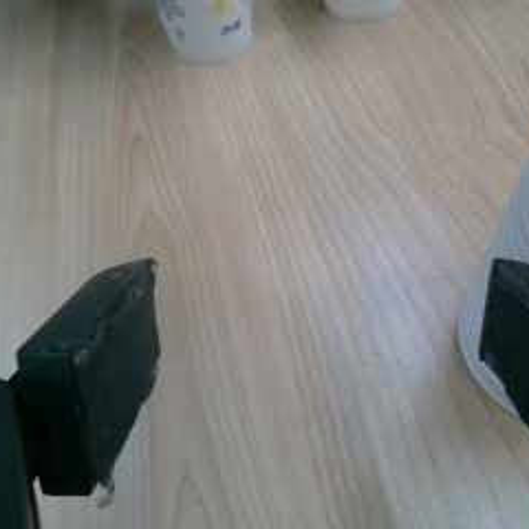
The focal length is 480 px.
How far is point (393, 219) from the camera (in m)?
0.222
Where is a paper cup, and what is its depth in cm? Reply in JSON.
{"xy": [208, 25], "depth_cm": 28.2}
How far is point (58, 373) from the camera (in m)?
0.064
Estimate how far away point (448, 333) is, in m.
0.190
